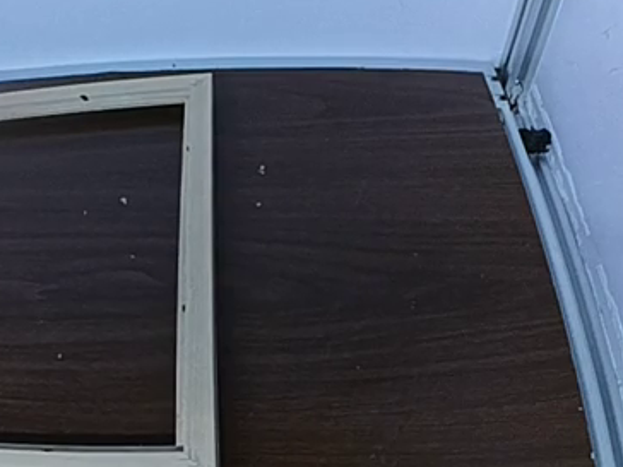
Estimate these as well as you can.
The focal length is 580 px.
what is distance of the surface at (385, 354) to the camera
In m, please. 0.375 m
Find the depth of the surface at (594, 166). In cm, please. 46.3 cm
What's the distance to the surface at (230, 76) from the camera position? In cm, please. 53.2 cm
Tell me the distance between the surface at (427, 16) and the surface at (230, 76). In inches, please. 7.9 in
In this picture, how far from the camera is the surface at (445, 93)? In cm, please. 53.0 cm
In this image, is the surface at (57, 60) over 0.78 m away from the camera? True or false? false
